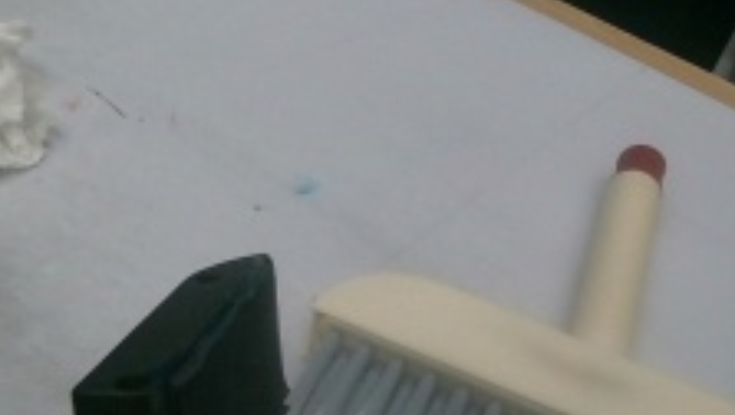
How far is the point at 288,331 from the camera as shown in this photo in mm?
217

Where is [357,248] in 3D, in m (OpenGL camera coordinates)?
(-0.003, -0.015, -0.253)

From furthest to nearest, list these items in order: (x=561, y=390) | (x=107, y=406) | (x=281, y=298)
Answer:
(x=281, y=298)
(x=561, y=390)
(x=107, y=406)

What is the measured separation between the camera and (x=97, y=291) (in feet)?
0.709

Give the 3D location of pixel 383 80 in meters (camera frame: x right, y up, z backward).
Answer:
(0.009, 0.061, -0.357)

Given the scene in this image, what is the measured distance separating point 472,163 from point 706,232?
0.109m

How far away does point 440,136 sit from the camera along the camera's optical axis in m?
0.324

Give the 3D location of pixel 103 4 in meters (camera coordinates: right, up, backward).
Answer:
(-0.121, 0.093, -0.363)

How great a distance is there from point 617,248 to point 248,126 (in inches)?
6.05

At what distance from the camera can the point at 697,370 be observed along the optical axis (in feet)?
0.763

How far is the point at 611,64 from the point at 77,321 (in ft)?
1.125

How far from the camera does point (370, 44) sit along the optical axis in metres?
0.386

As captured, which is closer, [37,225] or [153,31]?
[37,225]

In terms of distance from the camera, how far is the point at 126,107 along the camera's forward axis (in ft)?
0.967

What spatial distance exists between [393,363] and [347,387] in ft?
0.049

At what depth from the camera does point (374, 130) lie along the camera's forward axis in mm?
318

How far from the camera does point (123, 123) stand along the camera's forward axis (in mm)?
286

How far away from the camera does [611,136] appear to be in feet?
1.173

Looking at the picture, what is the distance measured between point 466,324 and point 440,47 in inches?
8.95

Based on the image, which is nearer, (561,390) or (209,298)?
(209,298)

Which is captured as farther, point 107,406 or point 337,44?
point 337,44

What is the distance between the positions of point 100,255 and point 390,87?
0.171 meters

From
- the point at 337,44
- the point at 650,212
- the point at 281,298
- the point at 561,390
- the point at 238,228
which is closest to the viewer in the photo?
the point at 561,390
